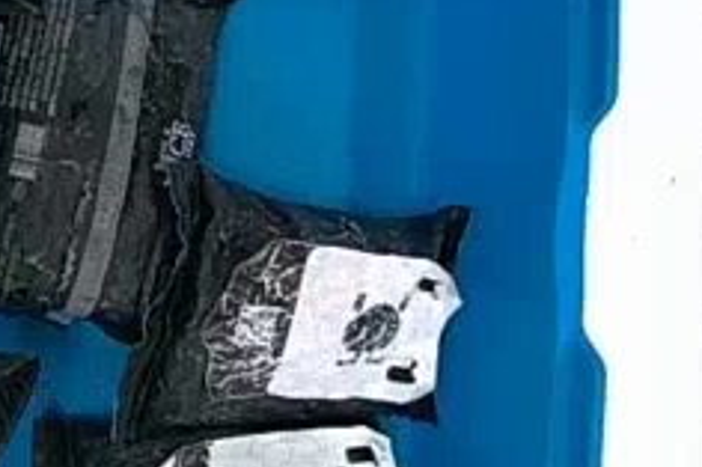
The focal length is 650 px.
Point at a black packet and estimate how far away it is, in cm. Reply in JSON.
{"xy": [224, 325], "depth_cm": 19.6}
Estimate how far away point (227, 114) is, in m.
0.241
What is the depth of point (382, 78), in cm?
26.6
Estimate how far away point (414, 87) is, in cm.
26.8
